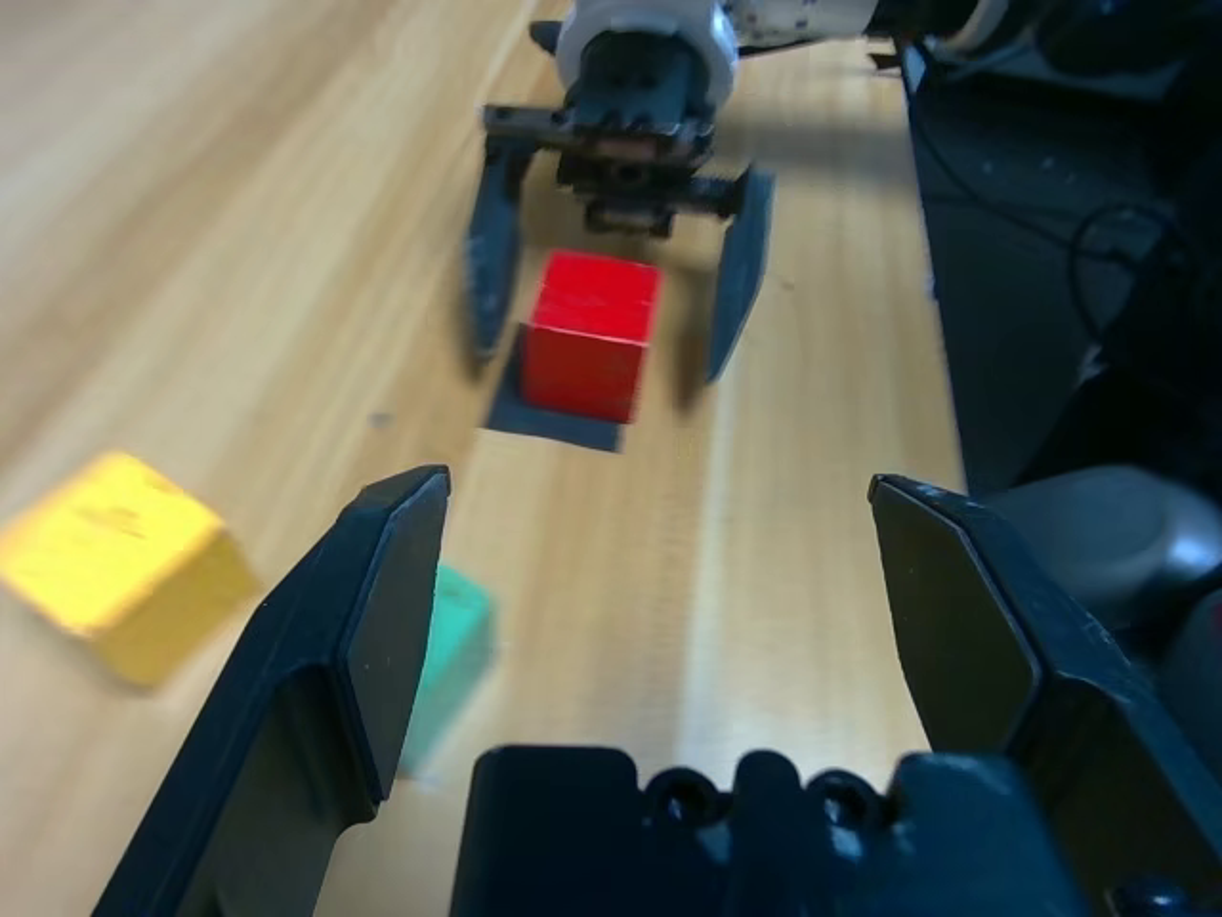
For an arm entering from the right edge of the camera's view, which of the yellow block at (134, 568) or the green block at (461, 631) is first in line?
The green block
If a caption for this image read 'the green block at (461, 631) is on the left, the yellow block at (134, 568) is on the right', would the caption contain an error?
Yes
